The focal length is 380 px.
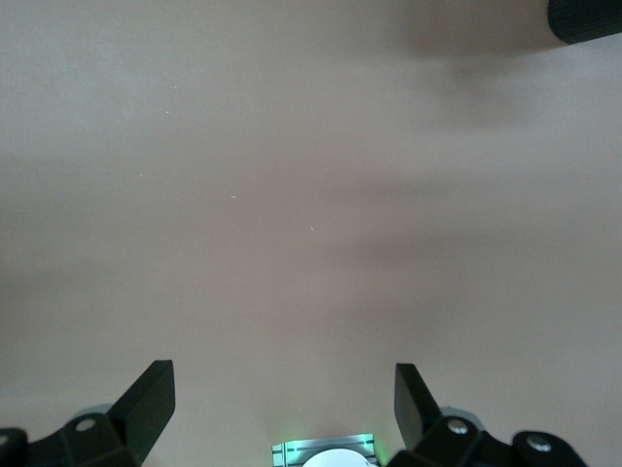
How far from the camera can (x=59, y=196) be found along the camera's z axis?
0.534 metres

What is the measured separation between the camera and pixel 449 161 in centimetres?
57.6

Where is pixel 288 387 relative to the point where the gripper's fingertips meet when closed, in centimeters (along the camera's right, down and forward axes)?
(-3.5, 21.5, 51.2)

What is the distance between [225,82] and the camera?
0.510 metres

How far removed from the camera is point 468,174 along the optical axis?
0.586 metres

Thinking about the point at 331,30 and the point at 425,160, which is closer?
the point at 331,30

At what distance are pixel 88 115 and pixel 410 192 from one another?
47.2cm

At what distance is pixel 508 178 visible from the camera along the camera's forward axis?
0.595 m

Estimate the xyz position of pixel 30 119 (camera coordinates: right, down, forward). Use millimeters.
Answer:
(-380, -155, 500)

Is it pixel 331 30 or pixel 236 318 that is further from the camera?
pixel 236 318

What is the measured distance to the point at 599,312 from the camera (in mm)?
694

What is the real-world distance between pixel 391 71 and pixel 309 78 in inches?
4.57

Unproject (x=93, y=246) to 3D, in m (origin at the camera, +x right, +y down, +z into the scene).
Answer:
(-0.330, 0.017, 0.561)

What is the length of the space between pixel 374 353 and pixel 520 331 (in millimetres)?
275

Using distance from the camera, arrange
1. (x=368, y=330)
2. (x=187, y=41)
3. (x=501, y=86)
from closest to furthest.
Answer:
(x=187, y=41) < (x=501, y=86) < (x=368, y=330)

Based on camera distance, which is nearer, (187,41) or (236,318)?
(187,41)

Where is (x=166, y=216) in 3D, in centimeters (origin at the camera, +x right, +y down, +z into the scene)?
(-21.8, -2.8, 55.8)

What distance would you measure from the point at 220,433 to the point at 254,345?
7.84 inches

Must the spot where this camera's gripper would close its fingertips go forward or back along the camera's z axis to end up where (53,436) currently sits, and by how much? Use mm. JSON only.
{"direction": "back", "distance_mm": 59}

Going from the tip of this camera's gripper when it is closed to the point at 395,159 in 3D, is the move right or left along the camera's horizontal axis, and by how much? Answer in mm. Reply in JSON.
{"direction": "right", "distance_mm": 134}

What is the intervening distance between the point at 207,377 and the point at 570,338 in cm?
67.5

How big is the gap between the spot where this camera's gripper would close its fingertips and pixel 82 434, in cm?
8.2

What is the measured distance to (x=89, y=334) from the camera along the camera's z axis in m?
0.604

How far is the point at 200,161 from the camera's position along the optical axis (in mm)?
538

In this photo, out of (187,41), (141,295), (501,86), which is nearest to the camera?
(187,41)

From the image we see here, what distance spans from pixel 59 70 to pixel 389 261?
0.539m

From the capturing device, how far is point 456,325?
2.197 feet
